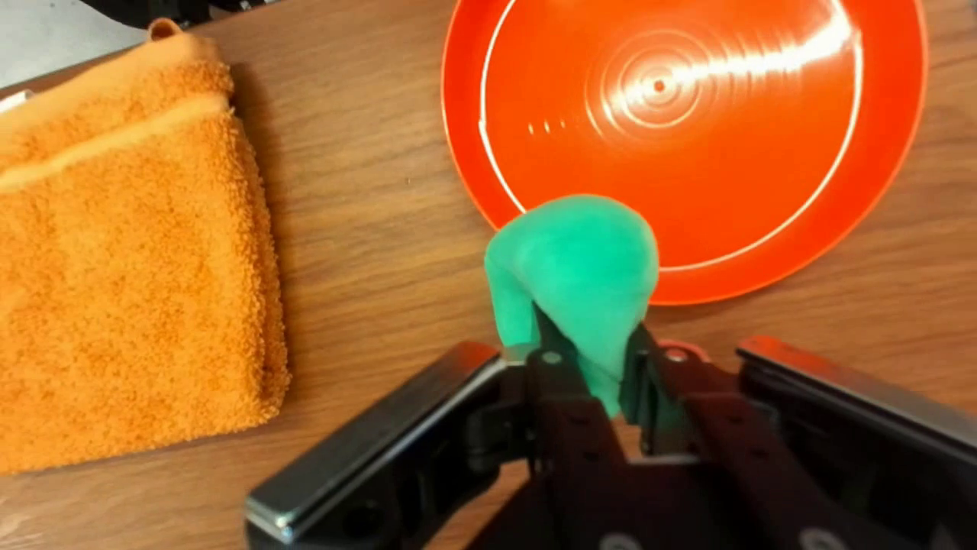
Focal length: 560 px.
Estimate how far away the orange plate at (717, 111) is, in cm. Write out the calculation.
Physical size: about 18.2 cm
Edge pixels: (453, 152), (906, 152)
Size in the image = 906 - 453 = 453 px
Distance = focal length * physical size / size in the image = 560 * 18.2 / 453 = 22.5 cm
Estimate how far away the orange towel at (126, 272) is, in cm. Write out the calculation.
Physical size: about 18.0 cm
Edge pixels: (100, 65), (148, 448)
Size in the image = sqrt((148 - 100)^2 + (448 - 65)^2) = 386 px
Distance = focal length * physical size / size in the image = 560 * 18.0 / 386 = 26.1 cm
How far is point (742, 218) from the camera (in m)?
0.241
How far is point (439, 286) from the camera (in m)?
0.266
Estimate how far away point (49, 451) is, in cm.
26.8
